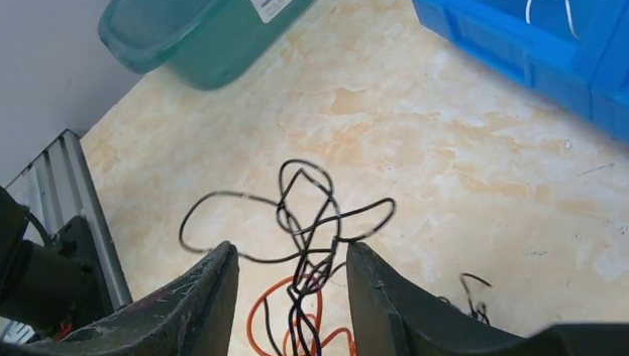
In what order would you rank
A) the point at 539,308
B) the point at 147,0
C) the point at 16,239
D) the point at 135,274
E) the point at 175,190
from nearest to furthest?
the point at 539,308
the point at 16,239
the point at 135,274
the point at 175,190
the point at 147,0

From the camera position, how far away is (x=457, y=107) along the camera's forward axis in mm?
303

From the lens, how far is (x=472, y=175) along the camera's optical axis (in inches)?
10.62

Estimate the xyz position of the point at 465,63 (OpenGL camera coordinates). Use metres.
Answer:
(0.110, 0.084, -0.322)

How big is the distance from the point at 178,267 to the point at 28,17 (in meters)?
0.399

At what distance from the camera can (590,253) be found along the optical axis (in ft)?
0.707

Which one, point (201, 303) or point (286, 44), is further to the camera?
point (286, 44)

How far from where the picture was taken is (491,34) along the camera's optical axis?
25.8 centimetres

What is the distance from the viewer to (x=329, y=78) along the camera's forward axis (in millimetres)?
389

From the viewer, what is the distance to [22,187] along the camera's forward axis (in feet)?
1.900

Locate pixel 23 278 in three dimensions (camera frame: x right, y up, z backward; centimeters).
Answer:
(-22.7, -7.9, -33.1)

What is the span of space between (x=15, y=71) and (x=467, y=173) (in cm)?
56.4

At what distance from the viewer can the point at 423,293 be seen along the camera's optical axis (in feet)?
0.318

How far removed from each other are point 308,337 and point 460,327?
0.204 metres

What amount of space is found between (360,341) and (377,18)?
1.133 ft

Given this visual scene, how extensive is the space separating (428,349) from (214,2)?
38.7 cm

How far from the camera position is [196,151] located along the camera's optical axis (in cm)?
42.9

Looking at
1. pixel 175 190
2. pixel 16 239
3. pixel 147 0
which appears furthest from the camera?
pixel 147 0

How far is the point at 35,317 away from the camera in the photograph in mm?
348

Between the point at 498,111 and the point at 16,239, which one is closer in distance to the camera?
the point at 498,111

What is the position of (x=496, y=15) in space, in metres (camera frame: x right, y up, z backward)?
(0.104, 0.093, -0.254)

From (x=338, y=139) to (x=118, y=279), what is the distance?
23.1 cm

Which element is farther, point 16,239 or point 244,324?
point 16,239
